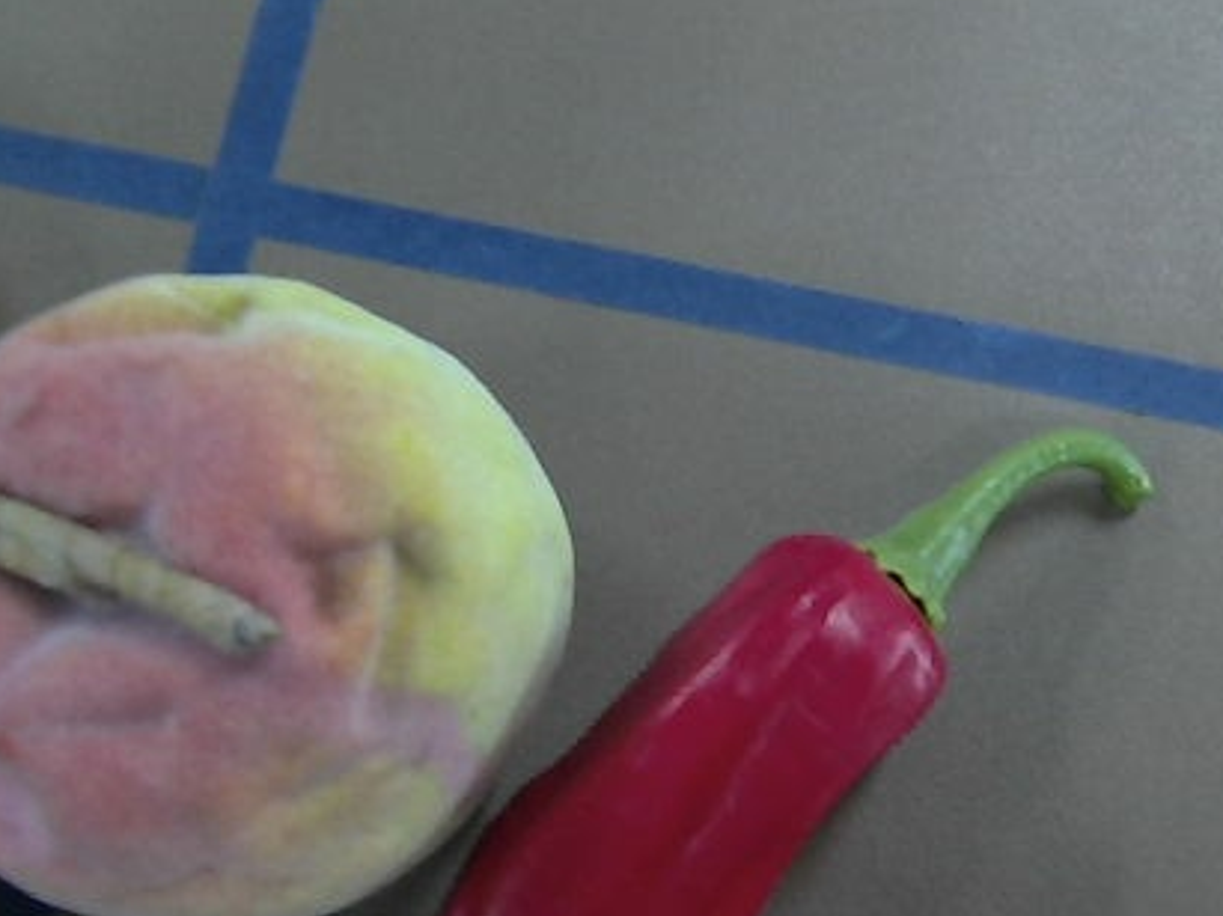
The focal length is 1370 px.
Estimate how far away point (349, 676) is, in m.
0.15
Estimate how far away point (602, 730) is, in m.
0.18
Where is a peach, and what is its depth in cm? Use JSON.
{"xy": [245, 423], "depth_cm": 15.1}
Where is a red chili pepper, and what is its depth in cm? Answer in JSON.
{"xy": [602, 911], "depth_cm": 17.5}
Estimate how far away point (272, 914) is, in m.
0.16
